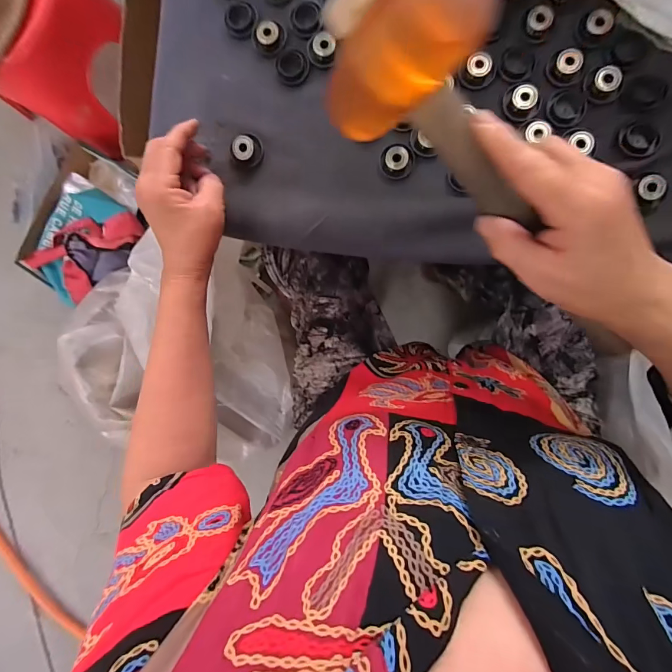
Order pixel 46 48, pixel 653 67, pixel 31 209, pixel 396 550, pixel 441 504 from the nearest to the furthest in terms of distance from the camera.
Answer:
1. pixel 396 550
2. pixel 441 504
3. pixel 653 67
4. pixel 46 48
5. pixel 31 209

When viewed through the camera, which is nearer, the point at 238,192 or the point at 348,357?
the point at 238,192

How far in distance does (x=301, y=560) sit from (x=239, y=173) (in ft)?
1.136

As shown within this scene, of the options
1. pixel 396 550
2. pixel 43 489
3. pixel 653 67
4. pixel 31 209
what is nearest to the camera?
pixel 396 550

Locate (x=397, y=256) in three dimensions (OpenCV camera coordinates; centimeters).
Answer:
(6.1, -7.8, 37.6)

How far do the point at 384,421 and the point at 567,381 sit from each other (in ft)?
0.877

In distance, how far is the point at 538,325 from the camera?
440 millimetres

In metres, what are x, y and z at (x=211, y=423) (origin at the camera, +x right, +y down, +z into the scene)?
(-0.128, 0.091, 0.391)

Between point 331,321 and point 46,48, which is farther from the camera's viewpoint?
point 46,48

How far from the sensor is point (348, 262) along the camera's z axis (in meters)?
0.471

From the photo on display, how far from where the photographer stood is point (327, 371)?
1.587ft

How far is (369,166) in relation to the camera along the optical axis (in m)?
0.372

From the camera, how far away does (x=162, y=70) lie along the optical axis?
400mm

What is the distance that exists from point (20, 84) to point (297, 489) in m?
0.902

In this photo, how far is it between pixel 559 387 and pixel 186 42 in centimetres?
55.1

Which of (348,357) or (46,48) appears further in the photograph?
(46,48)

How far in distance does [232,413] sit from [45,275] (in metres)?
0.501

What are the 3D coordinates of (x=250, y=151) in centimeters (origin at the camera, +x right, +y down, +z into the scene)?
(-8.3, -18.0, 37.5)

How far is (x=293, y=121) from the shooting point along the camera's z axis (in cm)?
37.2

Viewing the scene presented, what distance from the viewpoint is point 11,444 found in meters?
0.965

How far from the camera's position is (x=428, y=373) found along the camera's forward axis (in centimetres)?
41.4

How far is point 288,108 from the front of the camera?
37.4 centimetres

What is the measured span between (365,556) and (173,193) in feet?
1.025
